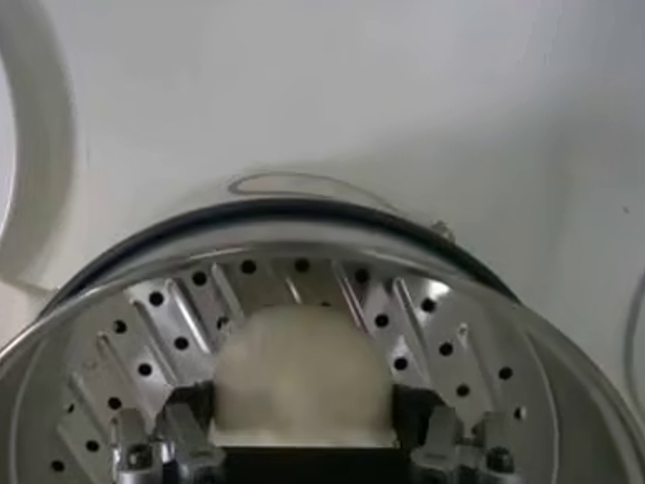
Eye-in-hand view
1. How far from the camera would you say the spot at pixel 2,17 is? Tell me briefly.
Roughly 33.6 cm.
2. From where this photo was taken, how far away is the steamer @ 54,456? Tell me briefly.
The camera is 26.5 cm from the steamer @ 54,456.
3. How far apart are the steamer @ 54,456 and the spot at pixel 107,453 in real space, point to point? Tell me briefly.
It comes to 2.8 cm.
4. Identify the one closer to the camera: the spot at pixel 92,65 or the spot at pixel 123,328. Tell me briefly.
The spot at pixel 123,328.
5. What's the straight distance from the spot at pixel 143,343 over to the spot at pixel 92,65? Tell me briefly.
Looks like 20.2 cm.
